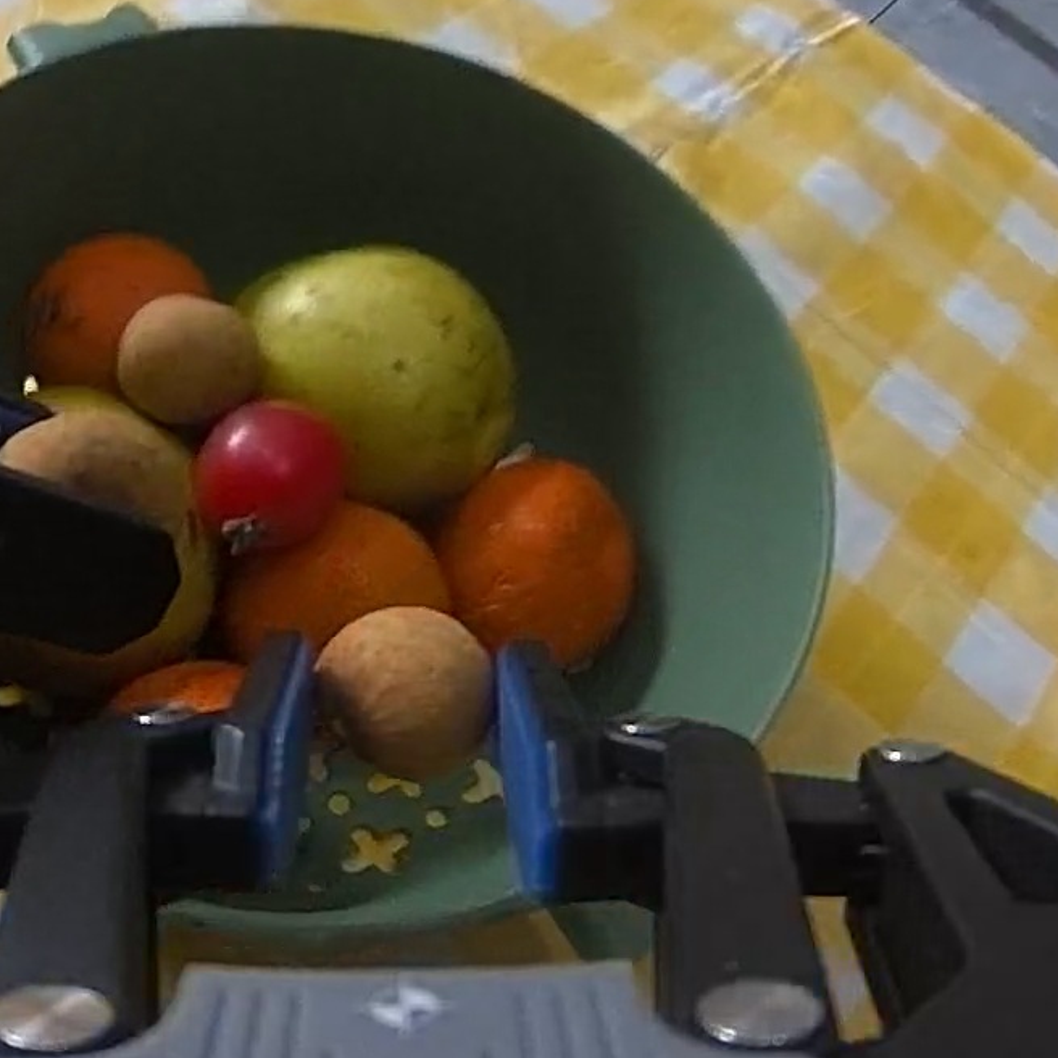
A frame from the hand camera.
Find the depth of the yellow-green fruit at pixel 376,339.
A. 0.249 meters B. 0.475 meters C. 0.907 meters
A
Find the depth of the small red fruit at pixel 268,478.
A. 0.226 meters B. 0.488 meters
A
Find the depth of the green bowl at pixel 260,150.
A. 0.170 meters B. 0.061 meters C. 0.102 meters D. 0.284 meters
D
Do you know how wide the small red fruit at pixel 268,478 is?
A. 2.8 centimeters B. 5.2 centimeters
A
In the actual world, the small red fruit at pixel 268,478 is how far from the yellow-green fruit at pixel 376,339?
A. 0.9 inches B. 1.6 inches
B
